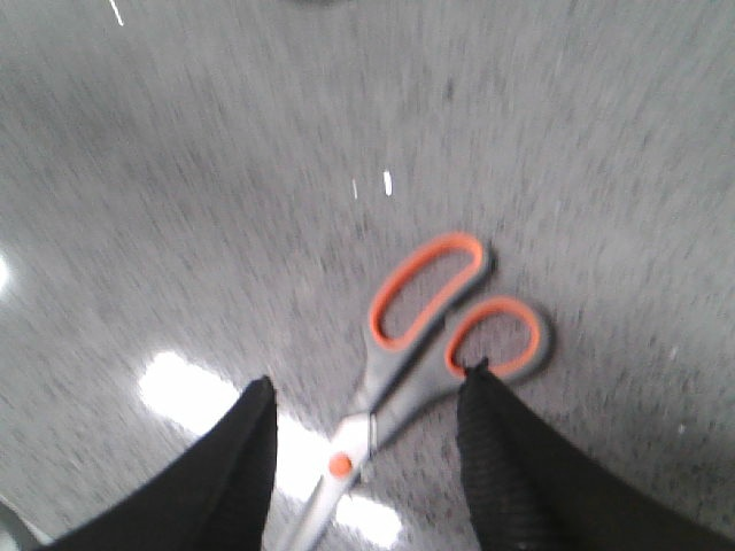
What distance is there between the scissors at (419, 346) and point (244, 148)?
0.142 meters
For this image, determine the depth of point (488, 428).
0.094 meters
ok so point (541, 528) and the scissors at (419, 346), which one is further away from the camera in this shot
the scissors at (419, 346)
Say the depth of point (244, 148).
0.302 meters
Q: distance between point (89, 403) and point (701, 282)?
0.288 meters
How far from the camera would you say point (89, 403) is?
0.273 meters
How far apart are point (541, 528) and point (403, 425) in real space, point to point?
0.183 meters
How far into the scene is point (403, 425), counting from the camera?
0.249 meters
